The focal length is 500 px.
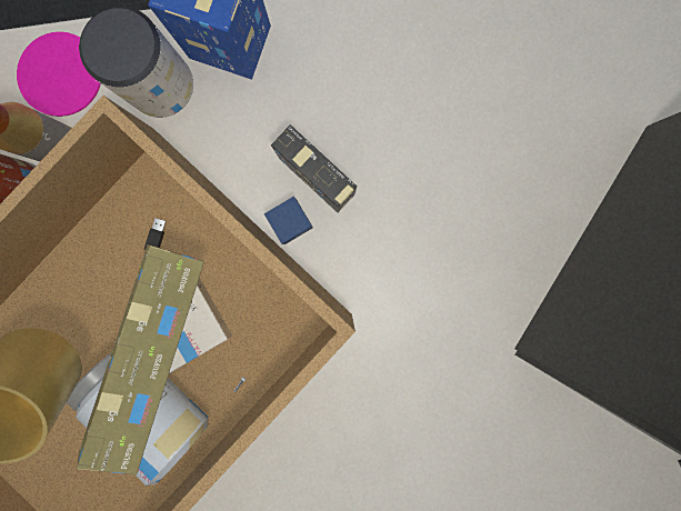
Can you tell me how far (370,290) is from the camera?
54.7 cm

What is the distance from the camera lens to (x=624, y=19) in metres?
0.55

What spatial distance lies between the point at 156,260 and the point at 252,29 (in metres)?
0.25

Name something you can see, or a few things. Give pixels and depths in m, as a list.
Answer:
- bottle (16, 128): 0.444 m
- can (136, 61): 0.435 m
- mug (2, 412): 0.435 m
- box (140, 362): 0.428 m

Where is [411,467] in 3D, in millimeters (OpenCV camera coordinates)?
(76, 228, 548)

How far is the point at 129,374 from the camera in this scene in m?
0.42

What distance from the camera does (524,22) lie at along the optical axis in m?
0.55

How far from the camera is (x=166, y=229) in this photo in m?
0.54

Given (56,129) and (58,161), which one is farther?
(56,129)

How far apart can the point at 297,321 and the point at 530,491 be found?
12.19 inches

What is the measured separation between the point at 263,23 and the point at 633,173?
413 mm

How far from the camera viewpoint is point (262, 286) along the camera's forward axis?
54.4 cm

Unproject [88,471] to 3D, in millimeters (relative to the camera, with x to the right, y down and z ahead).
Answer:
(-275, 234, 544)

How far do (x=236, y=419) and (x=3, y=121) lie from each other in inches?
14.41

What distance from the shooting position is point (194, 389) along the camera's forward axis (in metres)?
0.54

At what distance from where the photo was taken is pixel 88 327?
54.3 centimetres
